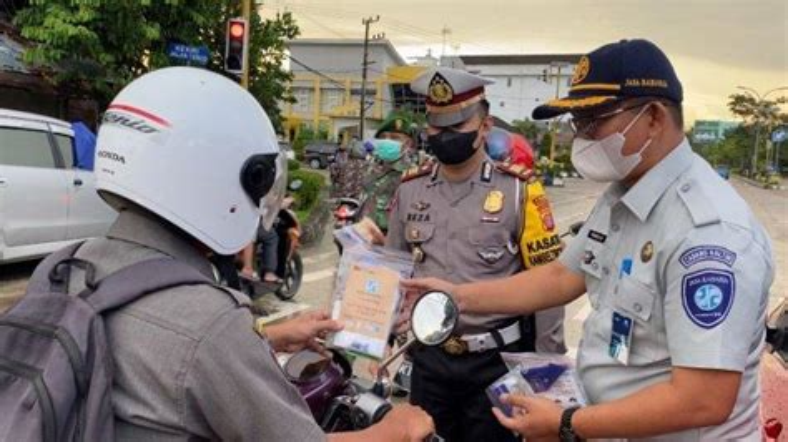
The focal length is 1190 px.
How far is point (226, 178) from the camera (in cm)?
189.7
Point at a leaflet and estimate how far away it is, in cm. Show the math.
Position in the image: (366, 294)
Edges: (361, 354), (371, 245)
Size in pixels = sqrt((371 - 361)**2 + (354 - 245)**2) = 109 px
Physical size ~ 21.1 cm
Depth = focal length * physical size / size in pixels = 1190 * 21.1 / 109 = 230.4 cm
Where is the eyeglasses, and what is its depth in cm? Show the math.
Position in the image: (597, 120)
Edges: (572, 130), (650, 103)
Size in pixels = sqrt((650 - 572)**2 + (130 - 103)**2) = 83 px
Physical size ~ 15.8 cm
Depth = focal length * physical size / size in pixels = 1190 * 15.8 / 83 = 226.5 cm
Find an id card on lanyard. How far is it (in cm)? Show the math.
Position in the image: (620, 326)
Edges: (620, 363), (625, 258)
Size in pixels = sqrt((625 - 620)**2 + (363 - 258)**2) = 105 px
Physical size ~ 19.2 cm
Depth = focal length * physical size / size in pixels = 1190 * 19.2 / 105 = 217.6 cm
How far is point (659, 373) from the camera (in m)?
2.135
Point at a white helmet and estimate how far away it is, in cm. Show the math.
Position in the image: (192, 155)
Edges: (112, 102), (276, 211)
Size in pixels = sqrt((276 - 112)**2 + (211 - 102)**2) = 197 px
Physical size ~ 31.2 cm
Depth = focal length * physical size / size in pixels = 1190 * 31.2 / 197 = 188.5 cm
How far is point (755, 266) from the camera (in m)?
2.037
